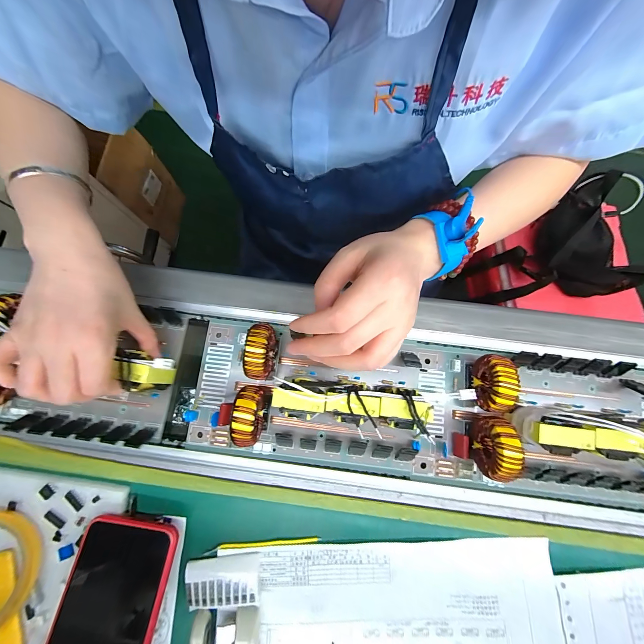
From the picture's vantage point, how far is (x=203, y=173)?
1.273 m

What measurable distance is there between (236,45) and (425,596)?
1.467 feet

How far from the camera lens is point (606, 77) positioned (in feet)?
0.601

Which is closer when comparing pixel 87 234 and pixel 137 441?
pixel 87 234

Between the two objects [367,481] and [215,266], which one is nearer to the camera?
[367,481]

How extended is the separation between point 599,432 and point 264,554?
306mm

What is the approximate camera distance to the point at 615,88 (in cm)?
19.1

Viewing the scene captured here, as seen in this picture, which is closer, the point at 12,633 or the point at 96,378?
the point at 96,378

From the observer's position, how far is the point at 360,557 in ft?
0.817

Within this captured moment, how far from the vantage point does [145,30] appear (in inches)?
7.67

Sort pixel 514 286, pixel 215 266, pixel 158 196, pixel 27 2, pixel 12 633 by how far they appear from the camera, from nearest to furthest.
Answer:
1. pixel 27 2
2. pixel 12 633
3. pixel 514 286
4. pixel 158 196
5. pixel 215 266

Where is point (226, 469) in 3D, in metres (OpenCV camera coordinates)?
(-0.092, 0.142, 0.267)

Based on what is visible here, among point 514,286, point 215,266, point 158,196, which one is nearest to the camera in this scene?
point 514,286

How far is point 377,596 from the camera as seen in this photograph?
244mm

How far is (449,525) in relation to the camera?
248 mm

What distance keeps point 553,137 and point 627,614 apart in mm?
406

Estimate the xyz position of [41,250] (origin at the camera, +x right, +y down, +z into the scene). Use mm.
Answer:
(-210, -53, 209)

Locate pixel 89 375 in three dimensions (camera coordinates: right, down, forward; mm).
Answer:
(-170, 39, 204)

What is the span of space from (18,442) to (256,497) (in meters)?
0.234

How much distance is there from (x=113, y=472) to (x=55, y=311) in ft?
0.522

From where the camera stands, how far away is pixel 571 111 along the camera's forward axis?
20.2cm

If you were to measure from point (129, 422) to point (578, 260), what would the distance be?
759mm

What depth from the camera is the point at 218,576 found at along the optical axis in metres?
0.238
